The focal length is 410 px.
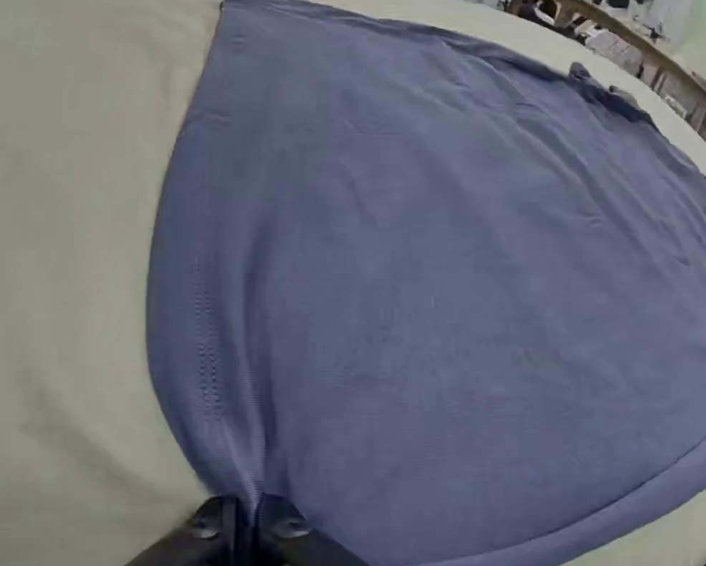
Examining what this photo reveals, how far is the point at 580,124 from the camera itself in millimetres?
402

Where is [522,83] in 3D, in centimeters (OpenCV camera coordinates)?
(20.0, -21.9, 41.2)

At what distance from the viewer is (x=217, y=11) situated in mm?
346

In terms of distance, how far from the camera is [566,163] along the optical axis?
0.316 m

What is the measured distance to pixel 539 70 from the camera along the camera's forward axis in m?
0.439

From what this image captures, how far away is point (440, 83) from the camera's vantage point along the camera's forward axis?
1.091 feet

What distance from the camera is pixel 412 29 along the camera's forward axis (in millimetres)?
407

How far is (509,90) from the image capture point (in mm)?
378

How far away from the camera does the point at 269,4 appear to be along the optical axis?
1.222ft

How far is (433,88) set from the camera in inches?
12.65
